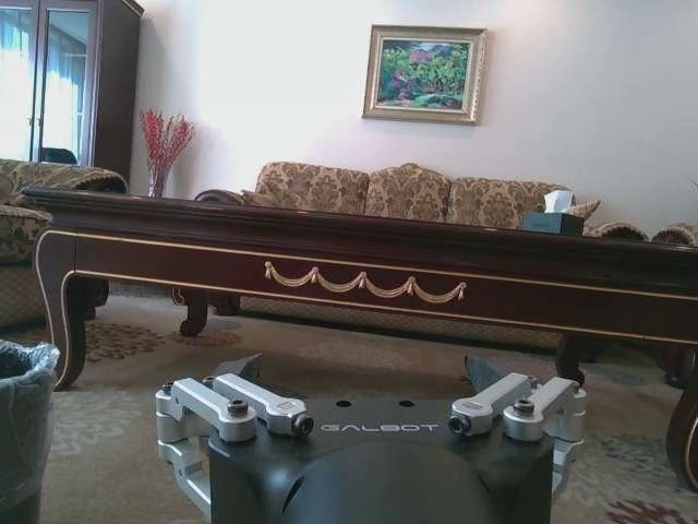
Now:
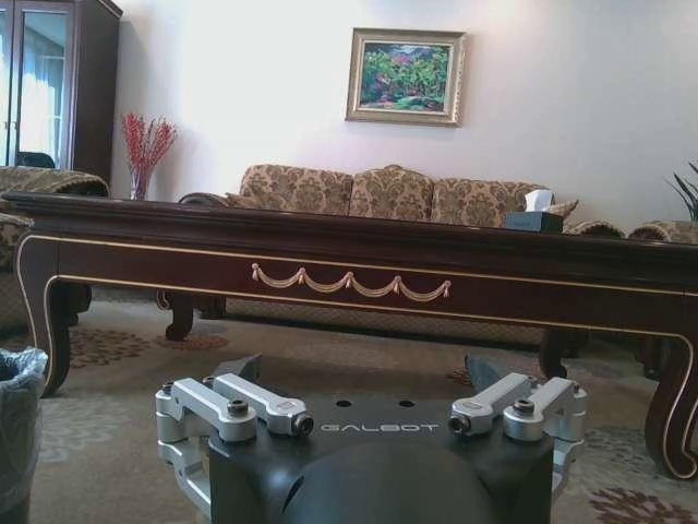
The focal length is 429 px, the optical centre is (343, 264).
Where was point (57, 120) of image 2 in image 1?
[79, 117]
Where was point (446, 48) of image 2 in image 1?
[466, 45]
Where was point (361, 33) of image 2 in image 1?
[380, 30]
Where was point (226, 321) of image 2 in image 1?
[240, 318]
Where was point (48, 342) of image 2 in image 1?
[64, 335]
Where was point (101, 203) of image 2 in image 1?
[118, 200]
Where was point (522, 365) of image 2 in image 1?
[538, 368]
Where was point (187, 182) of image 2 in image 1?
[204, 179]
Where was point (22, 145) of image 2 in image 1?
[45, 141]
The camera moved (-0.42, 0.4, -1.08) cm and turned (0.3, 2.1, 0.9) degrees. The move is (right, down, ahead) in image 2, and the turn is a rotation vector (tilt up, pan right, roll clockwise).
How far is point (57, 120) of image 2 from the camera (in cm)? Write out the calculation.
Match in image 1: (79, 117)
Lens distortion: small
Without the rotation = (79, 117) rotated by (-0.3, -2.1, -0.9) degrees = (55, 120)
Shift in x = 55 − 57 = -2 px, too small to triangulate
Estimated depth ≈ 294.1 cm
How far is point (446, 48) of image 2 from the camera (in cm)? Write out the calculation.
Match in image 1: (466, 45)
Lens distortion: small
Without the rotation = (466, 45) rotated by (-0.3, -2.1, -0.9) degrees = (445, 48)
Shift in x = 445 − 446 = -1 px, too small to triangulate
Estimated depth ≈ 296.8 cm
